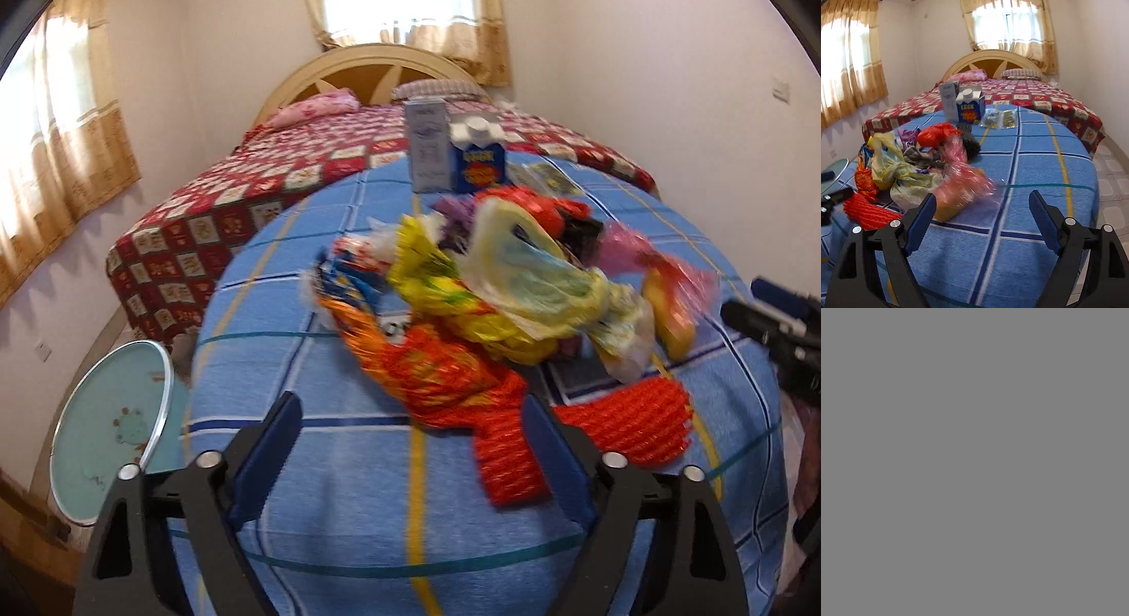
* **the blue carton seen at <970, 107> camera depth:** 413 millimetres
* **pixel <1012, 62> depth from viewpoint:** 2089 millimetres
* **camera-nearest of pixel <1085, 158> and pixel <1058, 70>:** Pixel <1085, 158>
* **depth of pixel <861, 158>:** 231 millimetres
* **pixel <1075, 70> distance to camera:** 1779 millimetres
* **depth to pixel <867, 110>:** 1679 millimetres
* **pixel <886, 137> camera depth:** 196 millimetres
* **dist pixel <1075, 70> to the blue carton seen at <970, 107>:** 2581 millimetres
